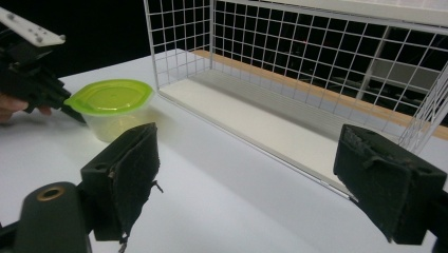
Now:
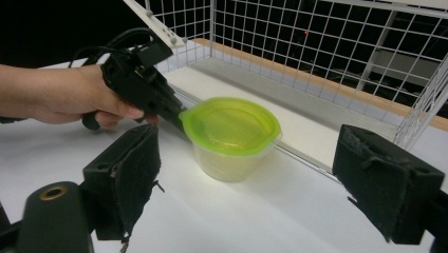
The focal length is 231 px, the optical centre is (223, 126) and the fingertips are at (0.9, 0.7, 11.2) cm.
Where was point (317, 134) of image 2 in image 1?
[318, 145]
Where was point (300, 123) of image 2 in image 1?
[300, 135]
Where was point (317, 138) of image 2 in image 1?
[318, 149]
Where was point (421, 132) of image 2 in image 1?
[423, 145]
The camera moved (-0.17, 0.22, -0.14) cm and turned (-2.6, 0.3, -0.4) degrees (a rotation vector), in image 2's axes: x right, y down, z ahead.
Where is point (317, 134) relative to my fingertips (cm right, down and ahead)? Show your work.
Same point in image 1: (318, 145)
Lens distortion: small
With the camera's turn undone = (318, 145) rotated by (2.6, -0.3, 0.4) degrees = (316, 135)
Disparity in x = 316 - 317 = -1 px, too small to triangulate
Estimated depth: about 32.6 cm
Right of the camera = (x - centre x) * depth / focal length = (317 - 223) * 32.6 / 231 = 13.3 cm
Down from the camera = (y - centre y) * depth / focal length = (134 - 126) * 32.6 / 231 = 1.1 cm
From the fingertips = (right, down, depth) - fingertips = (13.3, 1.1, 32.6) - (0.9, 0.7, 11.2) = (12.4, 0.4, 21.4) cm
Would the fingertips close on that exact spot? no
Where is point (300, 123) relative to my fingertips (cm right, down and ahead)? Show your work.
Same point in image 1: (300, 135)
Lens distortion: small
With the camera's turn undone = (300, 135) rotated by (2.6, -0.3, 0.4) degrees = (299, 125)
Disparity in y = 125 - 123 = 2 px, too small to triangulate
Estimated depth: about 34.4 cm
Right of the camera = (x - centre x) * depth / focal length = (300 - 223) * 34.4 / 231 = 11.5 cm
Down from the camera = (y - centre y) * depth / focal length = (123 - 126) * 34.4 / 231 = -0.4 cm
From the fingertips = (right, down, depth) - fingertips = (11.5, -0.4, 34.4) - (0.9, 0.7, 11.2) = (10.6, -1.1, 23.2) cm
Would the fingertips close on that exact spot? no
